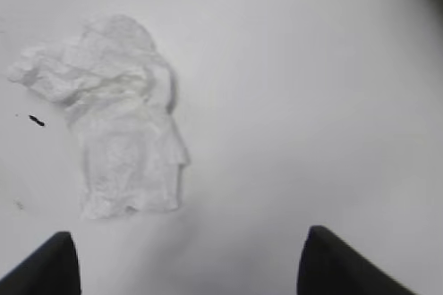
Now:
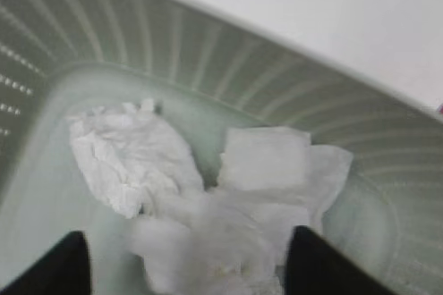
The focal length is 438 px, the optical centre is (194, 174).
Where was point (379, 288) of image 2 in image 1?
on the gripper
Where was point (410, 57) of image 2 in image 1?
out of view
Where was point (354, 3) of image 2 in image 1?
out of view
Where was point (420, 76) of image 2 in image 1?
out of view
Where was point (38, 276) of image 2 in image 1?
on the gripper
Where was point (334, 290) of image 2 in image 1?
on the gripper
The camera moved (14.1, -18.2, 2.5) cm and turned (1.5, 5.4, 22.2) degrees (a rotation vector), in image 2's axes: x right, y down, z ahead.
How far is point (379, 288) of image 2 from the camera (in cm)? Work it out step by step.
Match in image 1: it moves with the camera, so can't triangulate
Estimated depth ≈ 8.8 cm
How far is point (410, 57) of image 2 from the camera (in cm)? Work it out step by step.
Match in image 1: out of view, so can't triangulate
Estimated depth ≈ 21.0 cm
